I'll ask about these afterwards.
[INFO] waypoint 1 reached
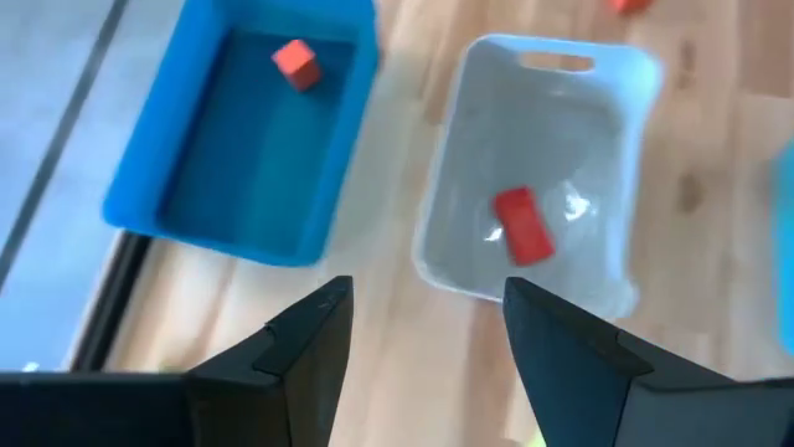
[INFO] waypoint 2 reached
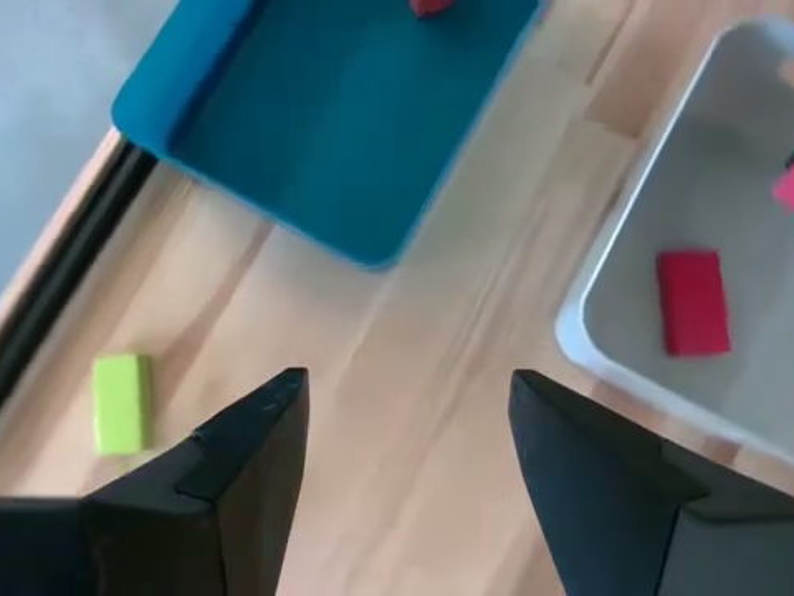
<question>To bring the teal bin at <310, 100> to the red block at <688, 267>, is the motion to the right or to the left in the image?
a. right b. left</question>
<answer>a.</answer>
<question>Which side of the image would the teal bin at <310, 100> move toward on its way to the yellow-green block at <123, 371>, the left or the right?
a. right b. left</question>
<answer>b.</answer>
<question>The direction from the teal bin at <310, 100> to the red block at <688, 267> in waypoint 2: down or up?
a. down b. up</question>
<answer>a.</answer>
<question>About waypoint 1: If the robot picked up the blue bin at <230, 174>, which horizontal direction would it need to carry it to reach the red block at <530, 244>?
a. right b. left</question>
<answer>a.</answer>
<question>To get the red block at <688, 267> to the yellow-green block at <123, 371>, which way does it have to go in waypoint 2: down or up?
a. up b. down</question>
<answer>b.</answer>
